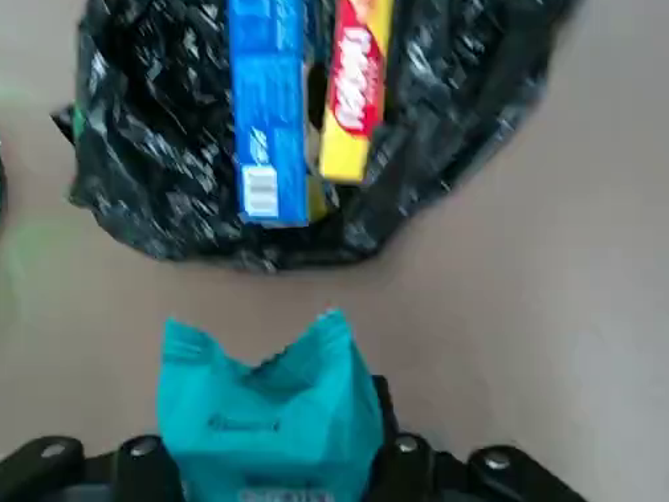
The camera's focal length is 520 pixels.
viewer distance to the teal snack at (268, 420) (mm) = 106
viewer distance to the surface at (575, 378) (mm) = 400
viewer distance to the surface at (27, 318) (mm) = 571
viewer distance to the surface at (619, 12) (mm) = 327
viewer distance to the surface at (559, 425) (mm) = 414
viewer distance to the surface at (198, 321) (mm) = 499
